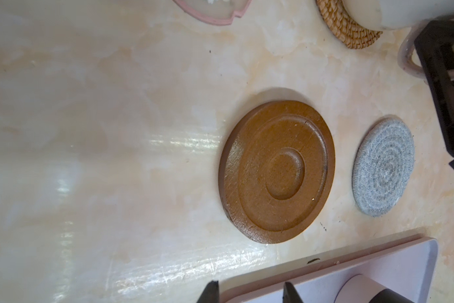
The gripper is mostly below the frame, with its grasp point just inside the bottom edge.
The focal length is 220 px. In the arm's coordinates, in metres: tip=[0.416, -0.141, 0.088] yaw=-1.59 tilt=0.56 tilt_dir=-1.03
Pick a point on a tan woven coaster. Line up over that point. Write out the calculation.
Tan woven coaster: pixel (345, 17)
Spot straight below the gripper: (198, 223)
Offset right in the image ≈ 0.124 m
Offset up in the image ≈ 0.147 m
Image right, in the arm's axes = (cos(yaw), sin(yaw)) = (cos(-1.59), sin(-1.59)) = (-0.019, -1.000)
Image up, in the arm's axes = (-sin(yaw), cos(yaw)) = (1.000, -0.019)
Move = offset right × image right + offset up × image up = 0.124 × (-0.019, -1.000) + 0.147 × (1.000, -0.019) = (0.145, -0.127) m
Target = tip + move = (0.416, -0.141) + (0.145, -0.127) = (0.561, -0.268) m
Distance to move = √(0.145² + (-0.127)²) = 0.193 m
Lined up already (within 0.02 m)? 0.193 ≥ 0.02, so no
